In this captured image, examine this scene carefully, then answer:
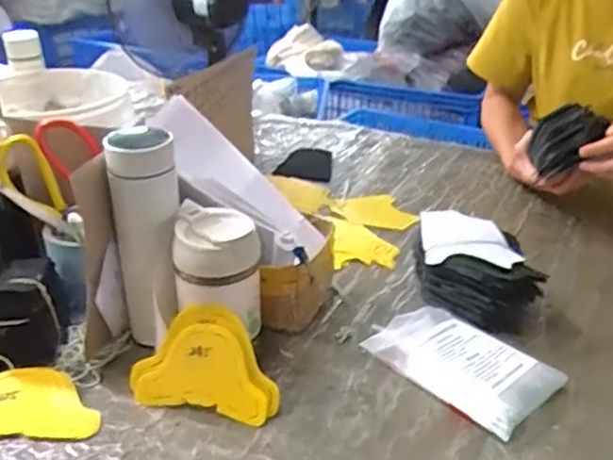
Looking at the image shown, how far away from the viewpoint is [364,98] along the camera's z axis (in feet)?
8.00

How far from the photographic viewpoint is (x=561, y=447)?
55.9cm

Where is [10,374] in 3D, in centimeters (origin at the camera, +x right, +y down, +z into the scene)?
(-28.9, 14.2, 62.1)

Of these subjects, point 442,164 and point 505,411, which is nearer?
point 505,411

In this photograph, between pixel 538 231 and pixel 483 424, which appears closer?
pixel 483 424

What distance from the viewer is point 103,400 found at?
61.6cm

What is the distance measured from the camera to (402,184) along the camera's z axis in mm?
1047

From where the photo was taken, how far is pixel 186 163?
30.18 inches

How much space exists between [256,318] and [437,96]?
1.89 m

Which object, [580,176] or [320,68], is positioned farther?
[320,68]

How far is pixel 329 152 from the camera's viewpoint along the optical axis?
3.715 feet

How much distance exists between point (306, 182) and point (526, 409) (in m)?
0.56

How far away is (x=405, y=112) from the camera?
7.649 ft

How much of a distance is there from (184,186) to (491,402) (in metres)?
0.38

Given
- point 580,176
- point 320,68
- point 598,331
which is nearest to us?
point 598,331

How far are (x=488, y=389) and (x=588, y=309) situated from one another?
0.726ft

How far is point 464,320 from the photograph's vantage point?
2.311 ft

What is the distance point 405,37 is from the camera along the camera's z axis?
7.802 ft

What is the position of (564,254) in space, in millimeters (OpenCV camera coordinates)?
(345, 33, 851)

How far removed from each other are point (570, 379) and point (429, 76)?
1983 millimetres

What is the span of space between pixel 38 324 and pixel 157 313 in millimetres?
116

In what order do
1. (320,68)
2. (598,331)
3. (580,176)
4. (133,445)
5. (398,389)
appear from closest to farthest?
(133,445) < (398,389) < (598,331) < (580,176) < (320,68)

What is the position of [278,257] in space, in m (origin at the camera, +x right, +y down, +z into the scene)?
(-0.030, 0.030, 0.674)
